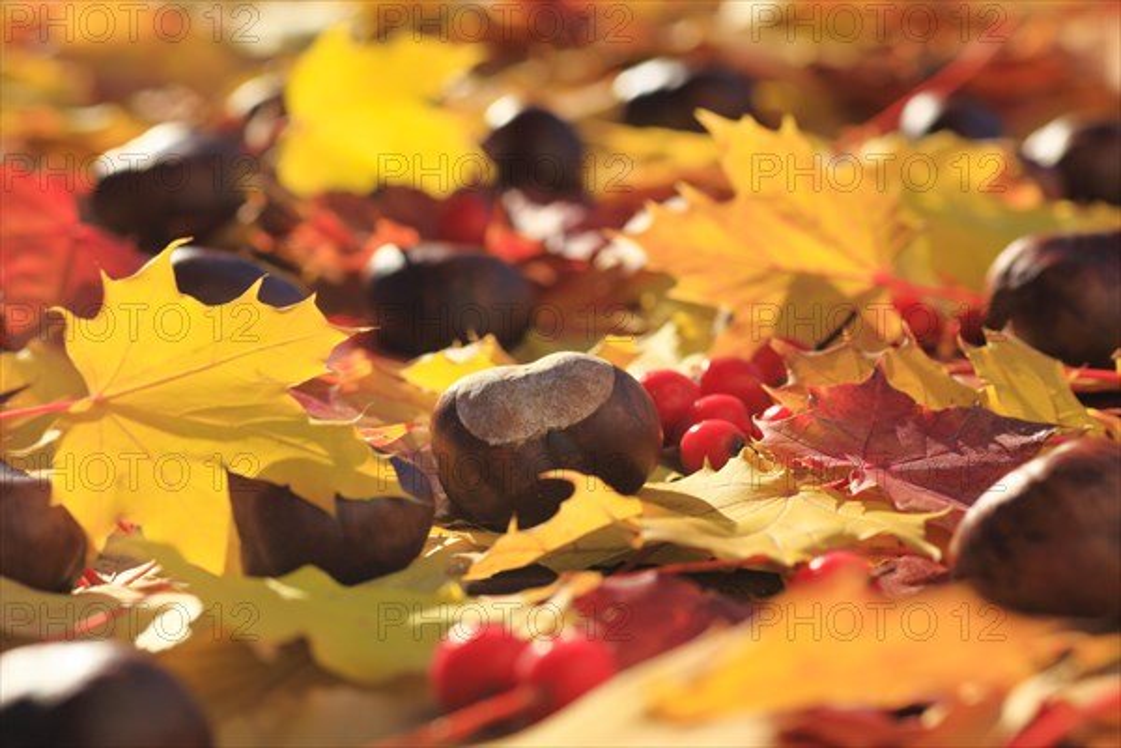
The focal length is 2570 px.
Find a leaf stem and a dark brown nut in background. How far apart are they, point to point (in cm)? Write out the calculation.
Leaf stem: pixel (929, 290), depth ≈ 45.7 cm
Dark brown nut in background: pixel (324, 533), depth ≈ 35.9 cm
Gap in the image plane ≈ 10.5 cm
Depth gap = 45.7 - 35.9 = 9.8 cm
Total distance = √(gap in the image plane² + depth gap²) = √(10.5² + 9.8²) = 14.4 cm
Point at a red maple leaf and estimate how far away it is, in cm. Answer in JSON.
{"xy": [905, 445], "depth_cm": 37.8}
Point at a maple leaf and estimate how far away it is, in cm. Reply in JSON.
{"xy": [705, 522], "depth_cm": 35.8}
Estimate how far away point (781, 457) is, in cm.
37.8
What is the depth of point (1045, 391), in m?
0.39
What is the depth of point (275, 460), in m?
0.36
